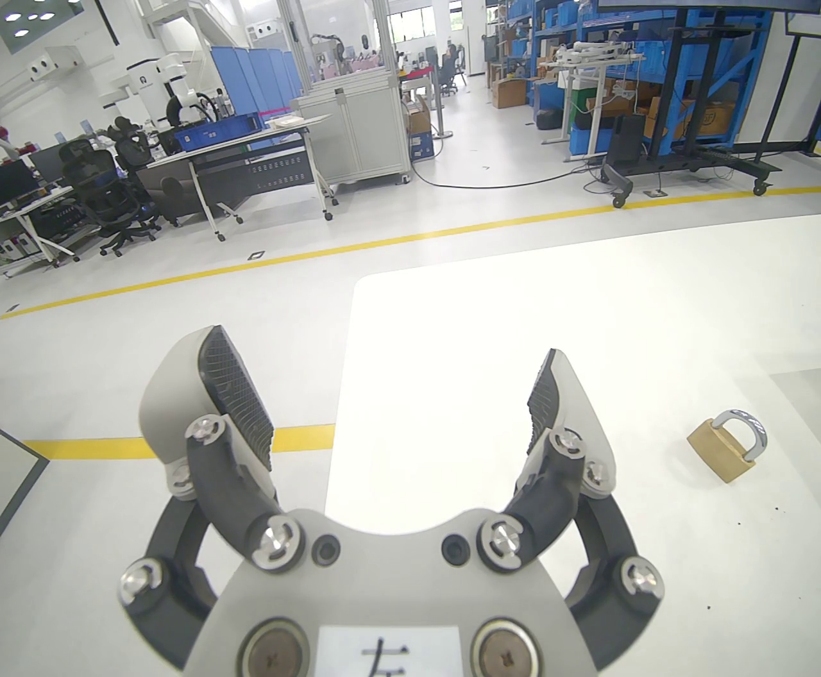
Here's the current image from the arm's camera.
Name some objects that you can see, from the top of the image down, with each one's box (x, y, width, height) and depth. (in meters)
- blue plastic bin: [557, 0, 22, 27]; 3.036 m
- black rolling stand: [602, 8, 179, 200]; 1.931 m
- blue plastic bin: [545, 8, 12, 20]; 3.689 m
- blue plastic bin: [511, 38, 18, 18]; 4.784 m
- blue partition panel: [212, 47, 48, 67]; 5.259 m
- blue partition panel: [267, 49, 31, 61]; 5.883 m
- black office chair: [437, 54, 20, 42]; 5.894 m
- cardboard box: [492, 79, 35, 29]; 4.788 m
- cardboard box: [407, 99, 25, 36]; 3.298 m
- blue plastic bin: [174, 113, 89, 38]; 2.310 m
- blue plastic bin: [569, 124, 44, 31]; 2.632 m
- blue plastic bin: [410, 131, 24, 30]; 3.459 m
- black office chair: [63, 146, 98, 111]; 3.141 m
- brass padlock: [687, 410, 81, 73]; 0.233 m

